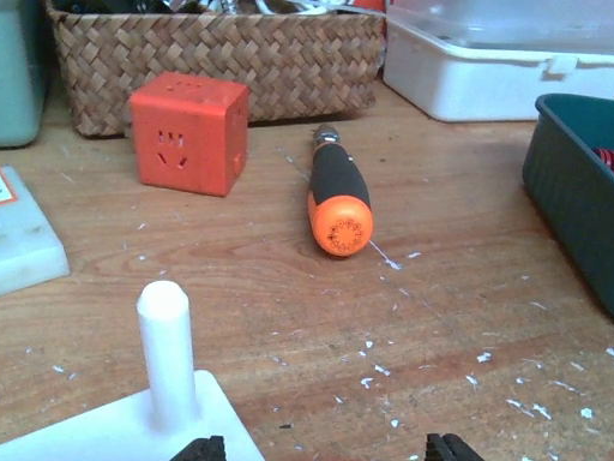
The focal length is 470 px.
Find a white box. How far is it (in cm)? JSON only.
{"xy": [455, 83], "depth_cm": 45.3}
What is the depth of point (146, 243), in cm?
26.5
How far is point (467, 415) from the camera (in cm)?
19.8
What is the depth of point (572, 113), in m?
0.38
